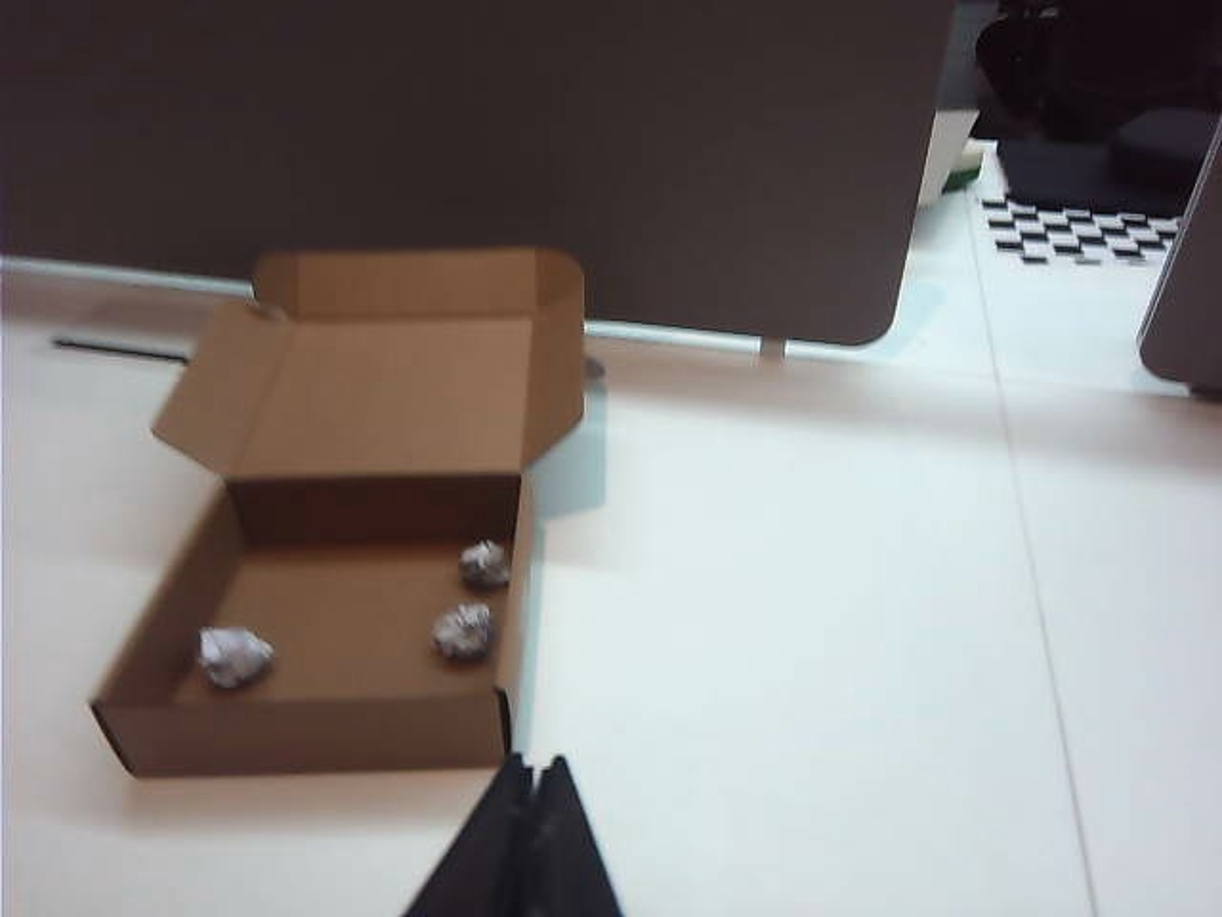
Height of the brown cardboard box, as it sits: 0.112 m
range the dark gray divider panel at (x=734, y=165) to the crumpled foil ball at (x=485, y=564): 0.385 m
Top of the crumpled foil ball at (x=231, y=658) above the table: 0.030 m
